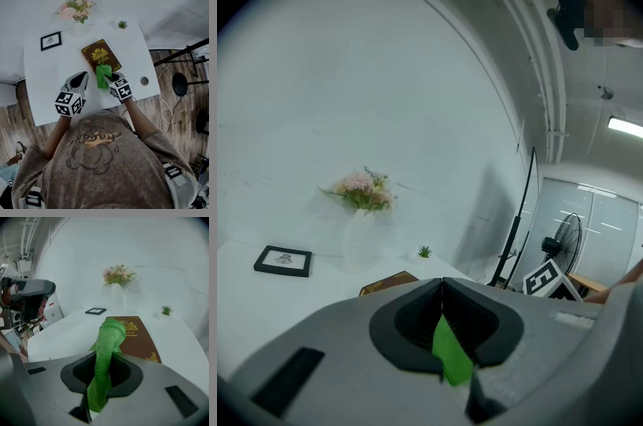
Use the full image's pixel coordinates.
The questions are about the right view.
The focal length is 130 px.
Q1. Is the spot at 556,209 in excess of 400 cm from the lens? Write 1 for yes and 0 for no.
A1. 0

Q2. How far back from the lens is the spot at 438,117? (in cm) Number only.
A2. 51.4

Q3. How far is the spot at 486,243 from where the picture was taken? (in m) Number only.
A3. 1.267

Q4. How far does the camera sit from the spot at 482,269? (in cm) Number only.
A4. 144.9

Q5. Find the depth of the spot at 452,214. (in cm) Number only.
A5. 75.8

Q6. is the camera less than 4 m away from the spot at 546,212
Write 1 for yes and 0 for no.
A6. 1

